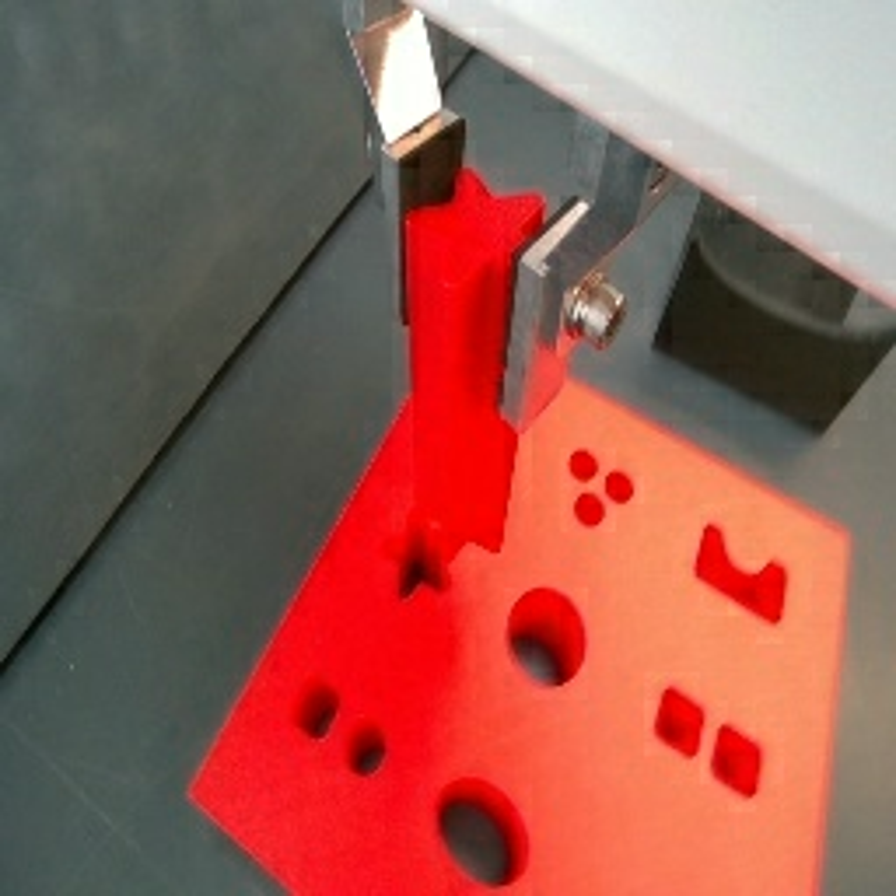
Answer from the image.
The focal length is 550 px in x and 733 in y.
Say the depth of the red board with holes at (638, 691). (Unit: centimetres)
23.6 centimetres

